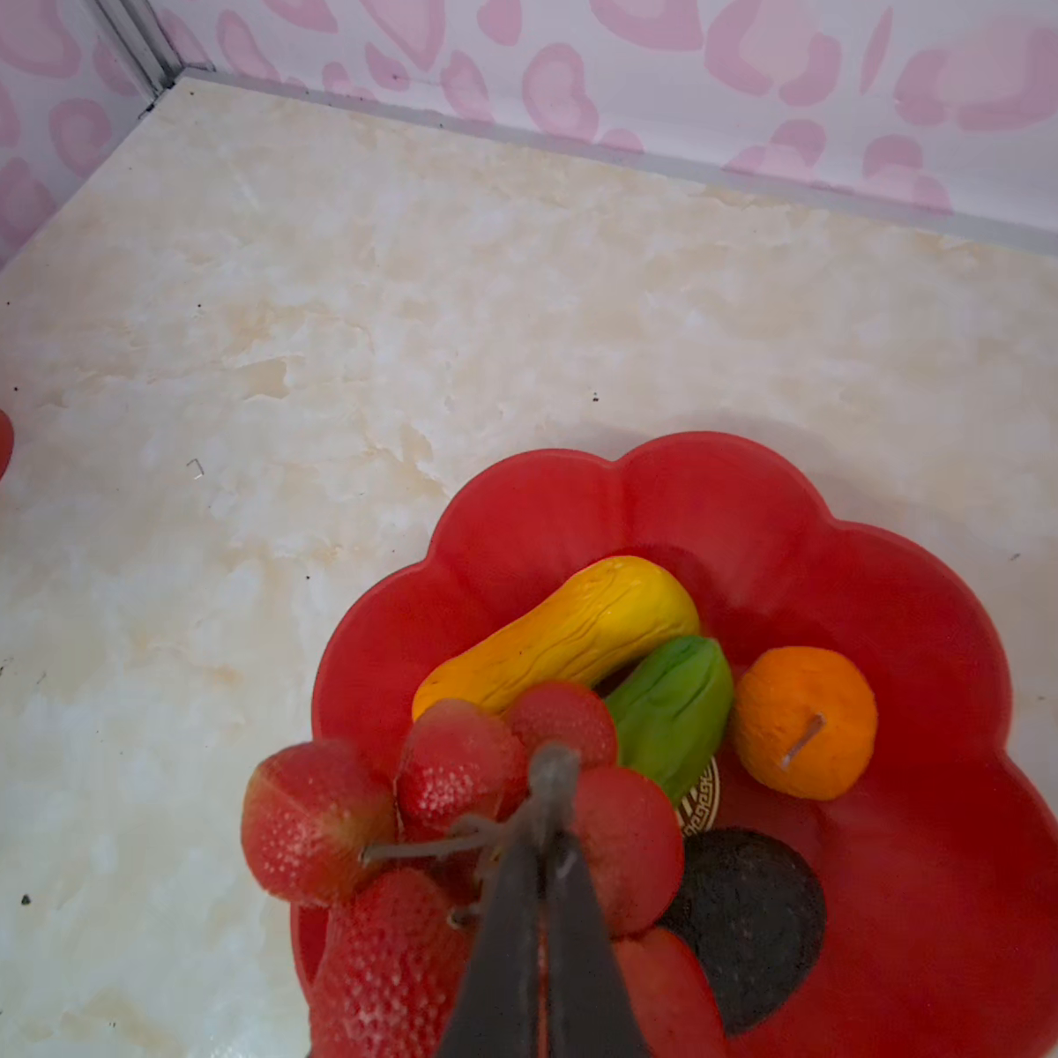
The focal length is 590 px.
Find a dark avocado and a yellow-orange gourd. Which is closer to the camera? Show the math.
Dark avocado: pixel (744, 912), depth ≈ 18.5 cm
Yellow-orange gourd: pixel (621, 607), depth ≈ 23.2 cm
Depths: 18.5 < 23.2
Closer to the camera: dark avocado
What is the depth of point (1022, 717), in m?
0.236
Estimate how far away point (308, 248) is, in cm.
40.4
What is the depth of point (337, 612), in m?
0.298
